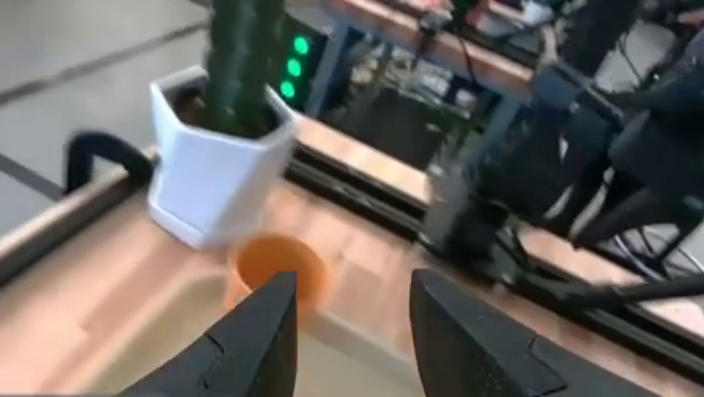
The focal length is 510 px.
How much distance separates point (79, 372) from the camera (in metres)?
0.372

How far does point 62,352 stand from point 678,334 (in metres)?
0.698

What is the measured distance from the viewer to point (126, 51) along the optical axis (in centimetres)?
266.4

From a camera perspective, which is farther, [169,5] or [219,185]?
[169,5]

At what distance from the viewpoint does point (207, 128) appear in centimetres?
47.3

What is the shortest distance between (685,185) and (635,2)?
0.800ft

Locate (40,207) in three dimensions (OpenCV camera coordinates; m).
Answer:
(-1.042, 0.029, 1.620)

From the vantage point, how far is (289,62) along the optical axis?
2.541 m

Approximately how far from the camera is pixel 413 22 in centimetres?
160.4

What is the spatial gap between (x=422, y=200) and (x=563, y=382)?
65.7cm

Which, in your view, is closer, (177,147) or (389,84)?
(177,147)

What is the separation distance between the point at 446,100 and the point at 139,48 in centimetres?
174.1

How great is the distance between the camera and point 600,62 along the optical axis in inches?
20.71

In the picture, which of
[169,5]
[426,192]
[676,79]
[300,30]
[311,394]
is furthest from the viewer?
[169,5]

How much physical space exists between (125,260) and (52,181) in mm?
1519

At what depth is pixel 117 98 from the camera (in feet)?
7.500

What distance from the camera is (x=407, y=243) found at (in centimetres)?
65.5

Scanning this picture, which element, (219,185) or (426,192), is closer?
(219,185)

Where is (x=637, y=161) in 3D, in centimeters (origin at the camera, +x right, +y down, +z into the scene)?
(19.0, -2.5, 35.6)

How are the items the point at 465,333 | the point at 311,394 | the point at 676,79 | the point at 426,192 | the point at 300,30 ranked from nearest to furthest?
the point at 465,333 < the point at 676,79 < the point at 311,394 < the point at 426,192 < the point at 300,30

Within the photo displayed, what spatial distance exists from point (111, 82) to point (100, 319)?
7.462 ft

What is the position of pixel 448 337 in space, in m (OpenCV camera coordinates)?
(0.015, 0.023, 0.084)

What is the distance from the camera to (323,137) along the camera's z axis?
791 mm
